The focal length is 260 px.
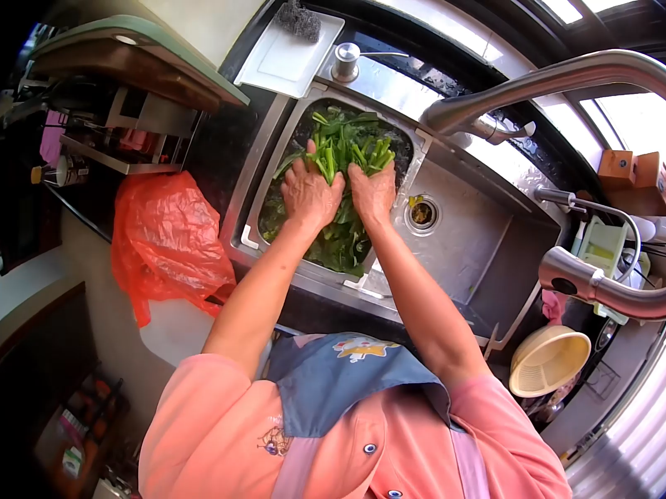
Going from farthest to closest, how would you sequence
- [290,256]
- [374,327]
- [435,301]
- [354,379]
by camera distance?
1. [374,327]
2. [290,256]
3. [435,301]
4. [354,379]

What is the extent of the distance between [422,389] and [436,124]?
423 millimetres

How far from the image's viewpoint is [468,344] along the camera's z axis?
0.287 meters

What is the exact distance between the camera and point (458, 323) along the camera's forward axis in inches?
12.31

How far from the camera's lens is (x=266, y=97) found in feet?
1.262

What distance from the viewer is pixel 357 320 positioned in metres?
0.508

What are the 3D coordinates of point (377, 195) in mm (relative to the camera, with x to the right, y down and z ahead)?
(70, -87, 400)

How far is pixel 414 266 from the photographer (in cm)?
35.4

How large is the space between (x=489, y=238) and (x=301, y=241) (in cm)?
61.6

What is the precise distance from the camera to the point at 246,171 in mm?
426

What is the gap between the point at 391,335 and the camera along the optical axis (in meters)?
0.515

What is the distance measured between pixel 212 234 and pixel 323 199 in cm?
19.5

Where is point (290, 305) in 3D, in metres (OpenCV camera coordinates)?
(-0.088, 0.113, 0.506)

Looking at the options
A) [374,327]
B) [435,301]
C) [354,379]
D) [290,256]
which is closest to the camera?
[354,379]

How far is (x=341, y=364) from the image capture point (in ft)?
1.117

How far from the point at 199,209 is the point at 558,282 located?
1.670ft

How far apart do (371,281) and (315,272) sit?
0.477ft

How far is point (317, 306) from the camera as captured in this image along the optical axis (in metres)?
0.498

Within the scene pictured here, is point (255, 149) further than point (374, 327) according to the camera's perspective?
No

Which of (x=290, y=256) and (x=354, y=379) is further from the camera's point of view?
(x=290, y=256)

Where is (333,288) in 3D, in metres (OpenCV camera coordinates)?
(0.000, 0.078, 0.509)

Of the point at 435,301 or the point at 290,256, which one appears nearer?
the point at 435,301

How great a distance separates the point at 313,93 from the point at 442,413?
1.720 feet
